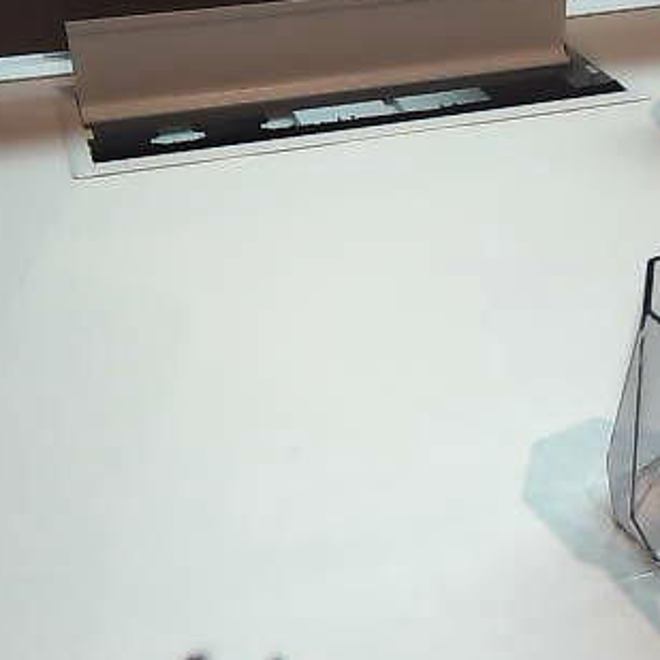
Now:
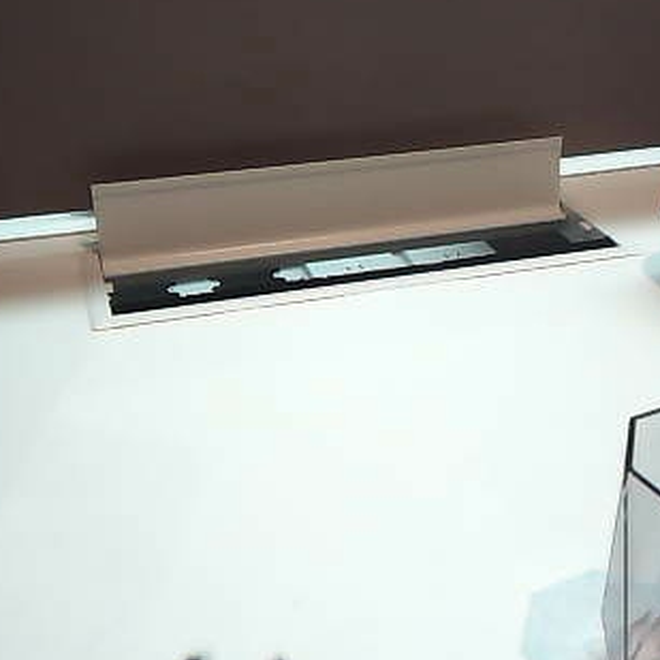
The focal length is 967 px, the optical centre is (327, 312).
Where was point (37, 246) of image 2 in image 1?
[9, 90]
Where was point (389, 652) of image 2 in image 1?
[390, 500]
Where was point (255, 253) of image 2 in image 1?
[241, 98]
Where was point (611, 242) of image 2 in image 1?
[619, 86]
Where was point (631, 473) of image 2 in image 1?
[649, 316]
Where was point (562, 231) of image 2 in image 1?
[566, 76]
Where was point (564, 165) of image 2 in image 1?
[572, 4]
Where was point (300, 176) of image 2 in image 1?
[289, 14]
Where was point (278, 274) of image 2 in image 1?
[266, 122]
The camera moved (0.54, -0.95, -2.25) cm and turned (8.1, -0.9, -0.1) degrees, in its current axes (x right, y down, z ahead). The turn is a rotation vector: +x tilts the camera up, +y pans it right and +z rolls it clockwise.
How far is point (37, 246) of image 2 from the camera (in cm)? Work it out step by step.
Same point in image 1: (9, 90)
Lens distortion: small
Corrected for the turn = (9, 90) rotated by (-8.1, 0.9, 0.1) degrees = (33, 231)
Parallax in y = 231 - 246 = -15 px
Pixels from centre = 231 - 312 = -81 px
Depth = (focal length × move down - pixels from centre × move ahead) / parallax = (967 × (-0.95) - (-81) × (-2.25)) / (-15) = (-918.65 - 182.25) / (-15) = -1100.9 / (-15) = 73.4 cm
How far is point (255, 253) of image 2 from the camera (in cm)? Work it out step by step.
Same point in image 1: (241, 98)
Lens distortion: small
Corrected for the turn = (241, 98) rotated by (-8.1, 0.9, 0.1) degrees = (258, 238)
Parallax in y = 238 - 253 = -15 px
Pixels from centre = 238 - 312 = -74 px
Depth = (focal length × move down - pixels from centre × move ahead) / parallax = (967 × (-0.95) - (-74) × (-2.25)) / (-15) = (-918.65 - 166.5) / (-15) = -1085.15 / (-15) = 72.3 cm
